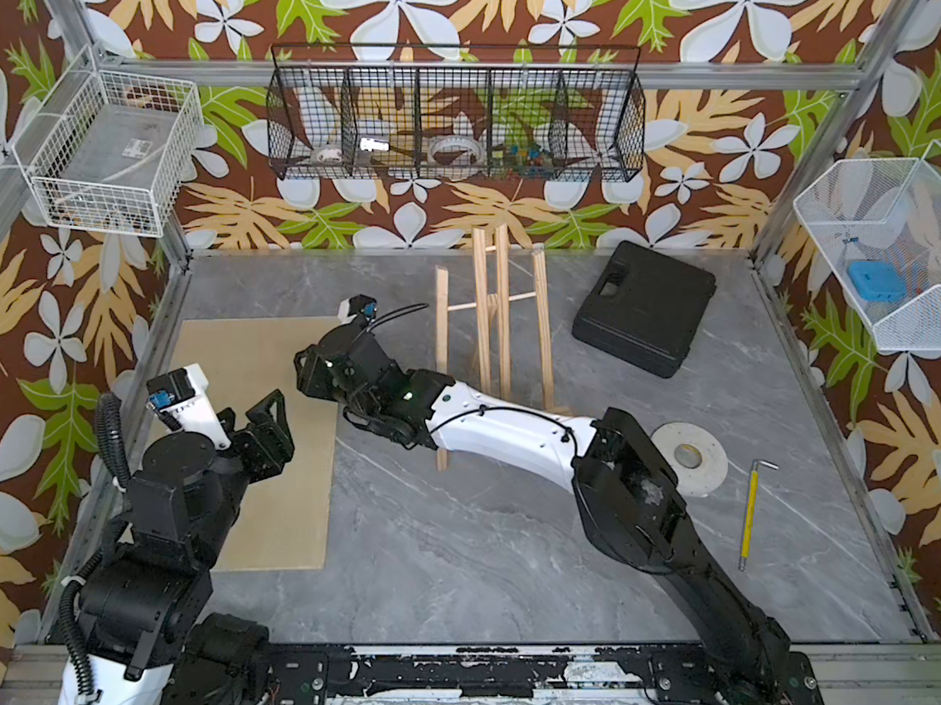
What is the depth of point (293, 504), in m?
0.905
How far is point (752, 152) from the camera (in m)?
1.091
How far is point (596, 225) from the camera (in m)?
1.222
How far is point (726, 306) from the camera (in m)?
1.152
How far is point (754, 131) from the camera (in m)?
1.053
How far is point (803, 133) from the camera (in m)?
1.056
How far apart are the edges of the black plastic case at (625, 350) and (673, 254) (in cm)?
24.6
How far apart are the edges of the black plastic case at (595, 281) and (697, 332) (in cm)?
20.0
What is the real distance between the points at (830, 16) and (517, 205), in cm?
56.1
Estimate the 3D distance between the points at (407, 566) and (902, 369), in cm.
77.2
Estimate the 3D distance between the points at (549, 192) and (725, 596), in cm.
75.1
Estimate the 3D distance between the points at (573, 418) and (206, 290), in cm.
84.3
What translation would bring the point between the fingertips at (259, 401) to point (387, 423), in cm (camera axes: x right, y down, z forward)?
15.1, 2.2, -2.1
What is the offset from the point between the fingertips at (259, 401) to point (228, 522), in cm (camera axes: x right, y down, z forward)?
1.5, 9.0, -14.6
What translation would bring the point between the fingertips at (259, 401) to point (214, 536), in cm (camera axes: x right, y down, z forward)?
1.1, 9.5, -16.8
